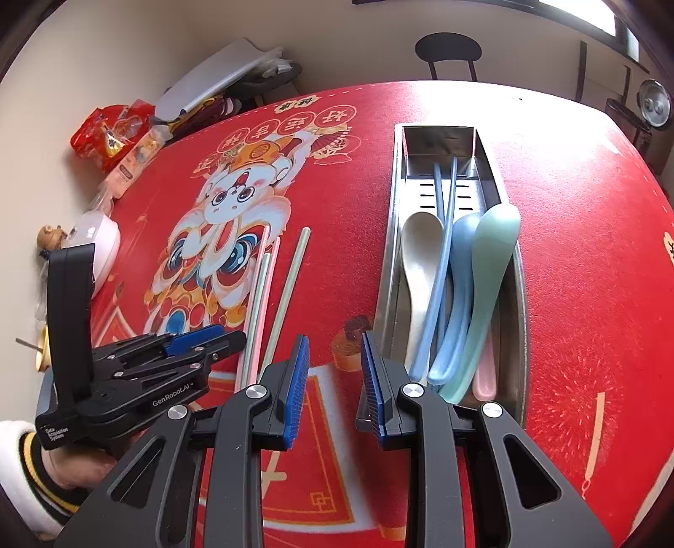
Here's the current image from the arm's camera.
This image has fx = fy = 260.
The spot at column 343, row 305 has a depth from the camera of 20.9 centimetres.
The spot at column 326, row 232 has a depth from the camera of 25.0 centimetres.
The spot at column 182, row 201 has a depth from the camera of 38.9 centimetres.
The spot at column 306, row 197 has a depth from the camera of 28.5 centimetres.
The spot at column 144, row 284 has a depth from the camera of 31.6 centimetres.
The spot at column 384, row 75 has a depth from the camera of 88.7 centimetres.
